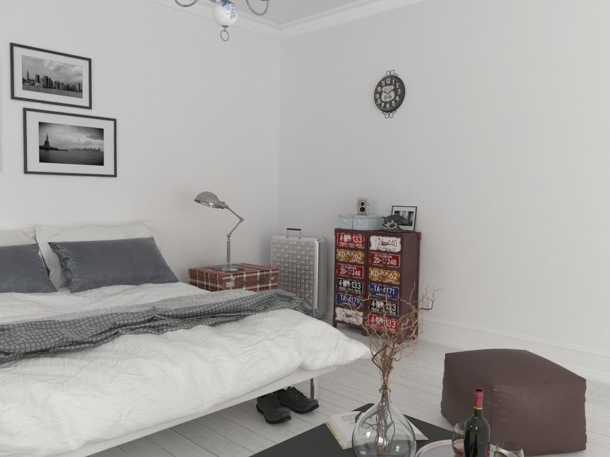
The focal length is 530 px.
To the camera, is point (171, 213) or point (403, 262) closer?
point (403, 262)

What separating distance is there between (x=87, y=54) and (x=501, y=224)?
3530 mm

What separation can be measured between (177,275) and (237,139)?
4.90 feet

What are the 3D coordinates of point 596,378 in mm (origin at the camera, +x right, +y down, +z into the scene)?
(1996, 1027, 3623)

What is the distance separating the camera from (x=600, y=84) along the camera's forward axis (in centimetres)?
356

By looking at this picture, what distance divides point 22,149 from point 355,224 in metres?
2.72

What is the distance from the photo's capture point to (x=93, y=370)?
7.03ft

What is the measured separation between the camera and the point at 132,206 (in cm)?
457

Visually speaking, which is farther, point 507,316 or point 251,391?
point 507,316

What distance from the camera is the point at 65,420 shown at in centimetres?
194

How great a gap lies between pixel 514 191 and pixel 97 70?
3.43 m

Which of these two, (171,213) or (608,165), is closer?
(608,165)

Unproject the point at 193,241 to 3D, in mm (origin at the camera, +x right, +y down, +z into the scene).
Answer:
(-1062, 128, 5048)

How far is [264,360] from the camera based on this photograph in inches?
102

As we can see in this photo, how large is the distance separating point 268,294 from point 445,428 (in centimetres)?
124

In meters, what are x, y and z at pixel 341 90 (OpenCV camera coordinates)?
(0.36, -1.35, 5.13)

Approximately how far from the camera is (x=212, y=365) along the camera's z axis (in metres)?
2.42

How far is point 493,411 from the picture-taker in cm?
248

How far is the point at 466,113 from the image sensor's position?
167 inches

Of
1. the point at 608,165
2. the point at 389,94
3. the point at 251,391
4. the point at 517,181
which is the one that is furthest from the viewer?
the point at 389,94

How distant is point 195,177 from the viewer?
5.02 metres

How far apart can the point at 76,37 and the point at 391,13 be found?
105 inches

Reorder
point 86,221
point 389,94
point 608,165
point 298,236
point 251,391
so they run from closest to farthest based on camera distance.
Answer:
point 251,391 < point 608,165 < point 86,221 < point 389,94 < point 298,236
